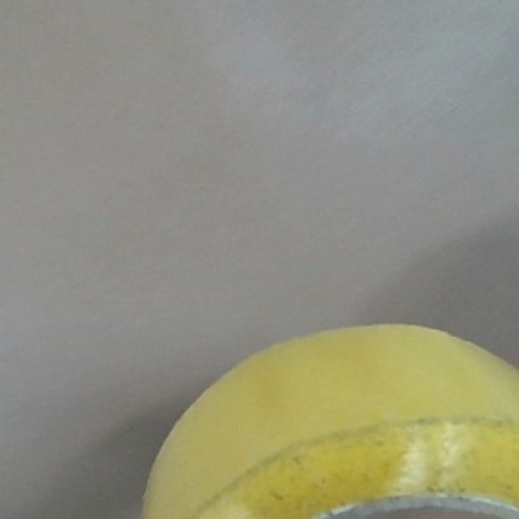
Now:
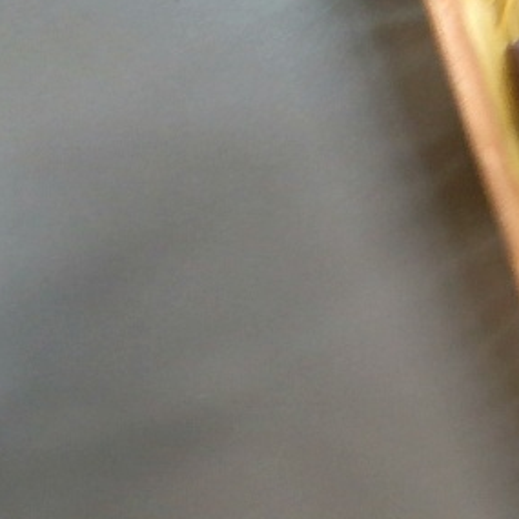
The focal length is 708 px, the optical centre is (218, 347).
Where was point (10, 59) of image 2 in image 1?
out of view
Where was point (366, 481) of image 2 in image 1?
out of view
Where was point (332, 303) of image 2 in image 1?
out of view
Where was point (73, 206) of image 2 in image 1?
out of view
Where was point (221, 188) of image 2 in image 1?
out of view
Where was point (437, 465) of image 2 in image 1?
out of view
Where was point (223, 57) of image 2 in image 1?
out of view
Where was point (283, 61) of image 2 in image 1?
out of view
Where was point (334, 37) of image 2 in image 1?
out of view
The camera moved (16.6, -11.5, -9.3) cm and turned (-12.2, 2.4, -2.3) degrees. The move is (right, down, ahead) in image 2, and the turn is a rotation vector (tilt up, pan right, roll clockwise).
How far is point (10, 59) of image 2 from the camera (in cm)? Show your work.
Match in image 1: out of view, so can't triangulate
Depth by eye ≈ 30.2 cm
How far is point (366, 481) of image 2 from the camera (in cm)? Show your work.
Match in image 1: out of view, so can't triangulate
Depth by eye ≈ 36.3 cm
